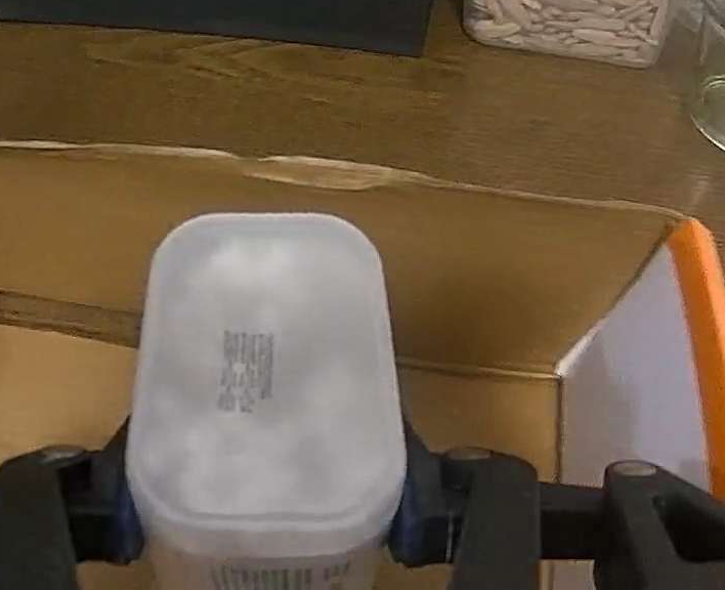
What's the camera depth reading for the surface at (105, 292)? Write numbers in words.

Two hundred twenty-one millimetres

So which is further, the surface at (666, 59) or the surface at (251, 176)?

The surface at (666, 59)

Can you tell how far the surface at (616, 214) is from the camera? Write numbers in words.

One hundred seventy-three millimetres

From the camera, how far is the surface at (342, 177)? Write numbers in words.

One hundred seventy-five millimetres

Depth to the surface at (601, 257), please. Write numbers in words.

One hundred eighty-four millimetres

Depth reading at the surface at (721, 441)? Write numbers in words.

One hundred thirty-five millimetres

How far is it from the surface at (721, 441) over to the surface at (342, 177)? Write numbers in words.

One hundred two millimetres

